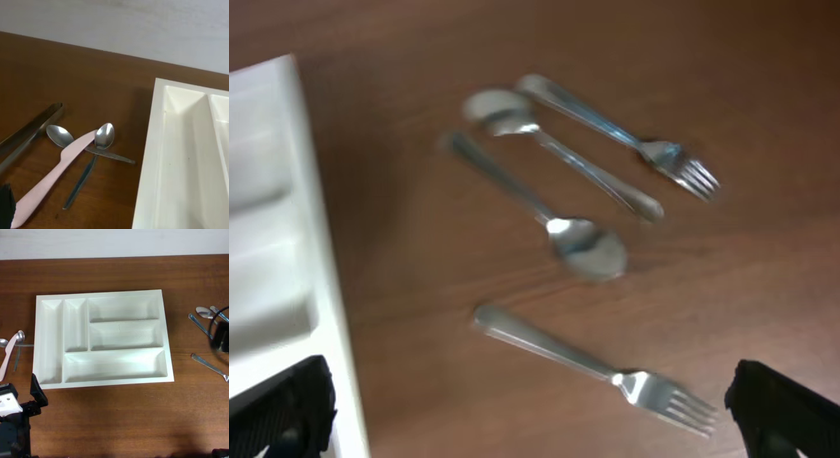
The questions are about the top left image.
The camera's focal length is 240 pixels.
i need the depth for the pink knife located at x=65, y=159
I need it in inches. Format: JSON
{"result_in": 12.2}
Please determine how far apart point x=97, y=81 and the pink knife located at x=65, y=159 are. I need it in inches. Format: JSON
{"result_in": 8.6}
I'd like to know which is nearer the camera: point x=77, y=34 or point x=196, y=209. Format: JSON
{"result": "point x=196, y=209"}
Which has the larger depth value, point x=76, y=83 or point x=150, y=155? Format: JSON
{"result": "point x=76, y=83"}
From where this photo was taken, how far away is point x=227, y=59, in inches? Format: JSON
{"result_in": 21.9}
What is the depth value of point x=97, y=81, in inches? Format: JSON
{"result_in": 19.2}
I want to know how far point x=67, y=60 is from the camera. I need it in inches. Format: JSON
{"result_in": 21.8}
